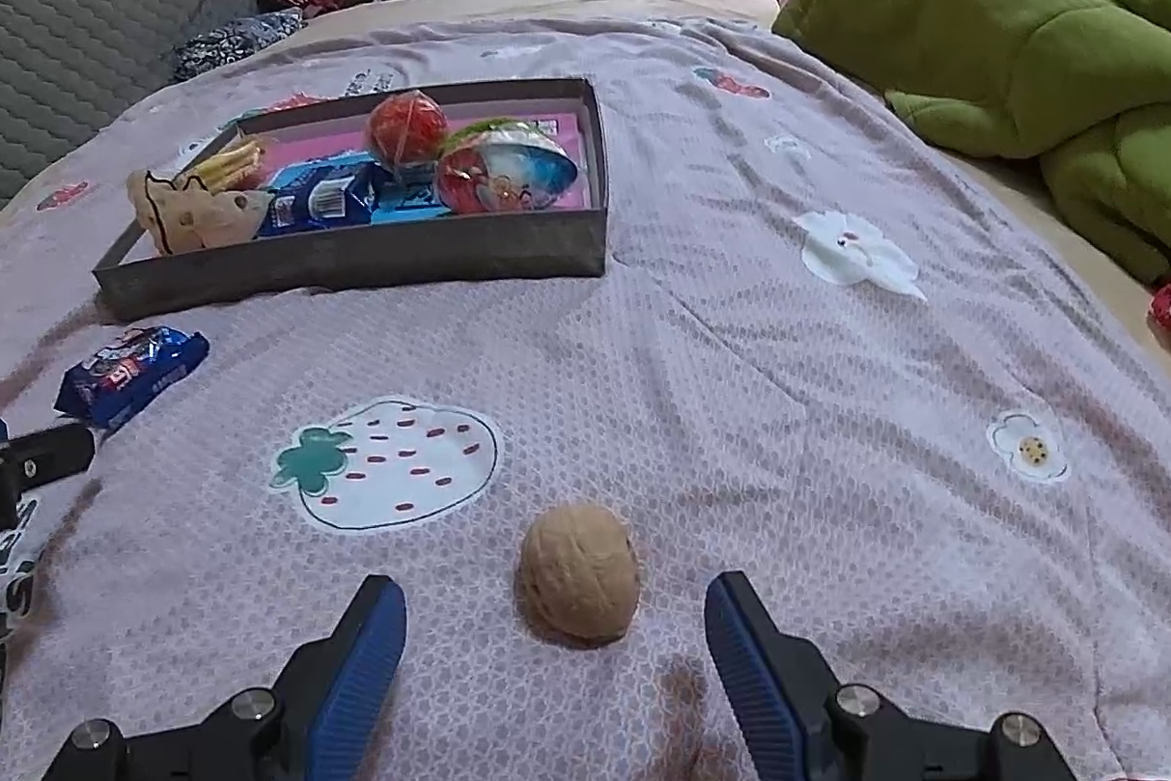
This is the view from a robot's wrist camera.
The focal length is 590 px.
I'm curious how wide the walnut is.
about 3.1 cm
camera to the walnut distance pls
about 13.7 cm
